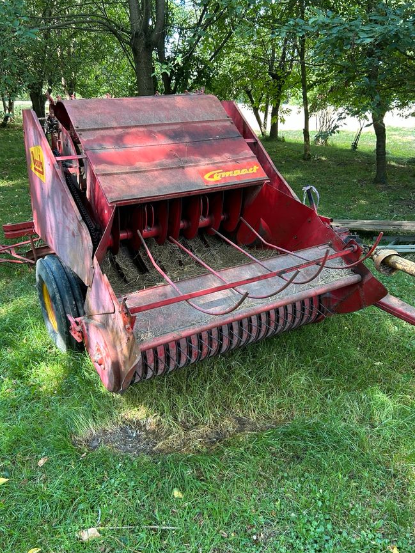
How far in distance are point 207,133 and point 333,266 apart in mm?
1511

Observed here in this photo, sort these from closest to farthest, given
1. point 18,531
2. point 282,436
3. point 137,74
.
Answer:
1. point 18,531
2. point 282,436
3. point 137,74

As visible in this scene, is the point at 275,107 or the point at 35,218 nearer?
the point at 35,218

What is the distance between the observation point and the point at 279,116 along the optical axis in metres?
16.0

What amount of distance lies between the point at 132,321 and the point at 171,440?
1039 mm

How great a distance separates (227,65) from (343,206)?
232 inches

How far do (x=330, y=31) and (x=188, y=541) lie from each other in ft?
15.0

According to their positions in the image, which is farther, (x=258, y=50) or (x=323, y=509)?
(x=258, y=50)

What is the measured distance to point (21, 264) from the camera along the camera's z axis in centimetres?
495

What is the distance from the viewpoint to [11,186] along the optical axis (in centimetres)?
846

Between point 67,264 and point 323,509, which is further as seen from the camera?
point 67,264

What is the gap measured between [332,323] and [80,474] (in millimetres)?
2274

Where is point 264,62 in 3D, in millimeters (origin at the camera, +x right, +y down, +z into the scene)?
(1314, -4943, 10282)

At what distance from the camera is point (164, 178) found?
10.3ft

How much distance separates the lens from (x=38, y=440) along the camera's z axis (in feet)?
9.04

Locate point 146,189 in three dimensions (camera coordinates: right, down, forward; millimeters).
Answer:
(-416, -588, 2994)

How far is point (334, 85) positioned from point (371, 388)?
20.8ft

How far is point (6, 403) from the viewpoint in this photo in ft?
9.91

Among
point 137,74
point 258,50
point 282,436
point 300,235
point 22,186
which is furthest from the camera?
point 258,50

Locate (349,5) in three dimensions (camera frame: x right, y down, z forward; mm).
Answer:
(2548, -4870, 8003)

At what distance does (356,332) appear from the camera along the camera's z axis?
374 centimetres

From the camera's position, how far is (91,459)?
8.67 ft

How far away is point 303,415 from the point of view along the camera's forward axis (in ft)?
9.88
